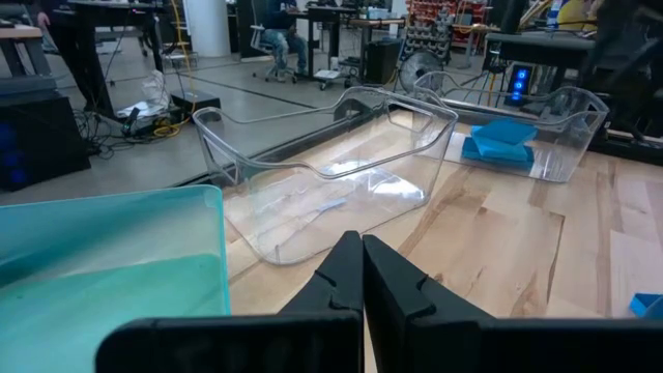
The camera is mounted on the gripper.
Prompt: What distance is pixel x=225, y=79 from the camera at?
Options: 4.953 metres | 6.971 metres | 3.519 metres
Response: 3.519 metres

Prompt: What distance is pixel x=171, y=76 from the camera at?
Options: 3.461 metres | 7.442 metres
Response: 3.461 metres

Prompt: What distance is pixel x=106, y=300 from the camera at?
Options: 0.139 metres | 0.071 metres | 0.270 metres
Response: 0.270 metres

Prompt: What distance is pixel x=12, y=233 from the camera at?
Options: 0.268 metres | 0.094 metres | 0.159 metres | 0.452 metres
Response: 0.268 metres

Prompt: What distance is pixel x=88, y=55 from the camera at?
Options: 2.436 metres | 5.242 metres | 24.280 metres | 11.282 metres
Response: 2.436 metres

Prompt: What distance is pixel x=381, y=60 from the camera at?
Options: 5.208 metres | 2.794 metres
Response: 2.794 metres

